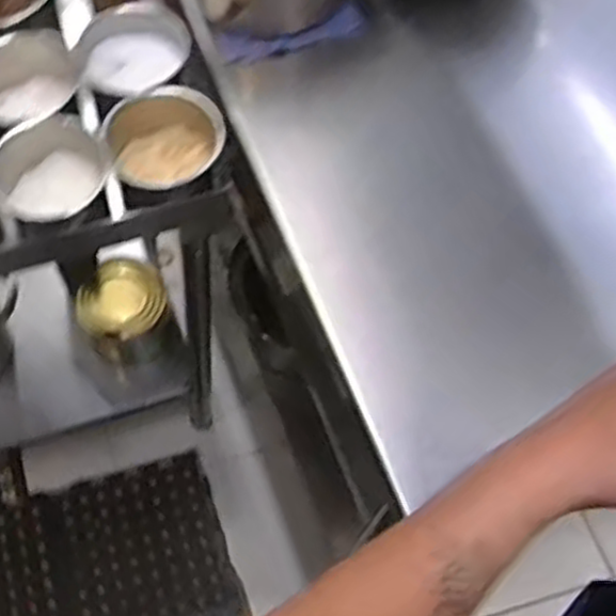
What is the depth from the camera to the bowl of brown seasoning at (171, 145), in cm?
84.3
